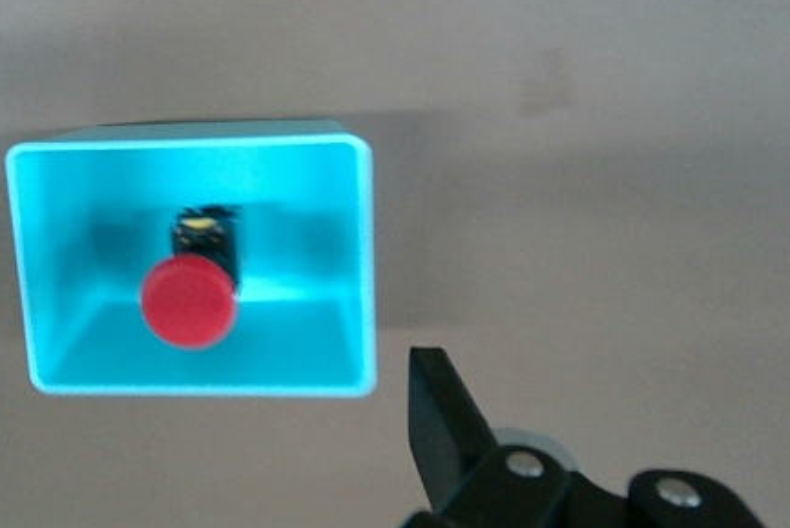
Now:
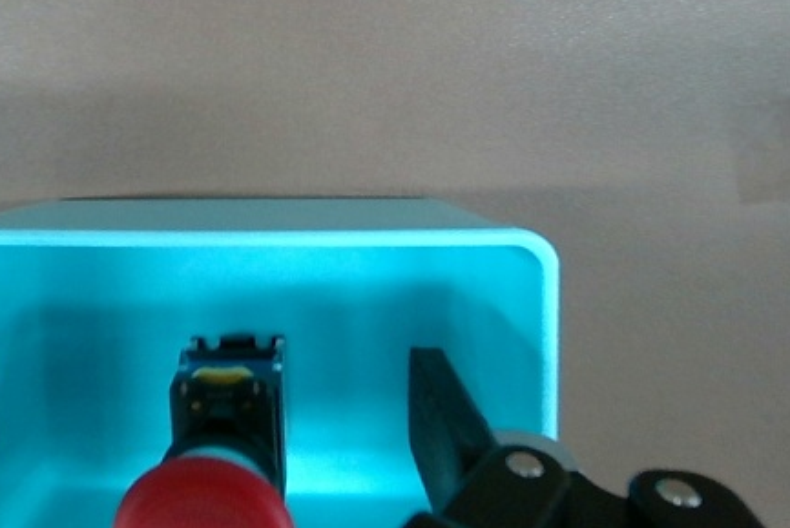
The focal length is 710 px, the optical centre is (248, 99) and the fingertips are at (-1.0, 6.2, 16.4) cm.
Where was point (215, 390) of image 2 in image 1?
[195, 230]
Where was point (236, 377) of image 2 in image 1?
[208, 224]
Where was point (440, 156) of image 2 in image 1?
[333, 92]
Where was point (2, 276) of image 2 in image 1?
[68, 176]
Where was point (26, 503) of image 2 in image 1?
[87, 310]
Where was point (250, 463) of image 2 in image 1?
[212, 262]
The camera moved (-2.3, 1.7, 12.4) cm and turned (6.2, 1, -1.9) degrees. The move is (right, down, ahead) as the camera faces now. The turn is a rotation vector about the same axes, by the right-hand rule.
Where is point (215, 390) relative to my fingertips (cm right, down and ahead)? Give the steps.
Same point in image 1: (195, 230)
Lens distortion: small
With the camera's turn undone = (195, 230) rotated by (-6.2, -1, 1.9) degrees = (175, 310)
Parallax in y = 310 - 390 = -80 px
Pixels from centre = 310 - 99 = 211 px
Depth = (focal length * move down - pixels from centre * move ahead) / parallax = (710 * 1.7 - 211 * 12.4) / (-80) = (1207 - 2616.4) / (-80) = -1409.4 / (-80) = 17.6 cm
Right of the camera = (x - centre x) * depth / focal length = (215 - 248) * 17.6 / 710 = -0.8 cm
Down from the camera = (y - centre y) * depth / focal length = (390 - 99) * 17.6 / 710 = 7.2 cm
Offset = (right, down, depth) - fingertips = (-0.8, 7.2, 17.6) - (-1.0, 6.2, 16.4) = (0.2, 1.0, 1.2) cm
Would closing now pinch that exact spot? maybe
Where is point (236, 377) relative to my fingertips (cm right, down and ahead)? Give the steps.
Same point in image 1: (208, 224)
Lens distortion: small
With the camera's turn undone = (208, 224) rotated by (-6.2, -1, 1.9) degrees = (189, 304)
Parallax in y = 304 - 377 = -73 px
Pixels from centre = 304 - 99 = 205 px
Depth = (focal length * move down - pixels from centre * move ahead) / parallax = (710 * 1.7 - 205 * 12.4) / (-73) = (1207 - 2542) / (-73) = -1335 / (-73) = 18.3 cm
Right of the camera = (x - centre x) * depth / focal length = (236 - 248) * 18.3 / 710 = -0.3 cm
Down from the camera = (y - centre y) * depth / focal length = (377 - 99) * 18.3 / 710 = 7.2 cm
Offset = (right, down, depth) - fingertips = (-0.3, 7.2, 18.3) - (-1.0, 6.2, 16.4) = (0.7, 1.0, 1.9) cm
Would closing now pinch that exact spot? no
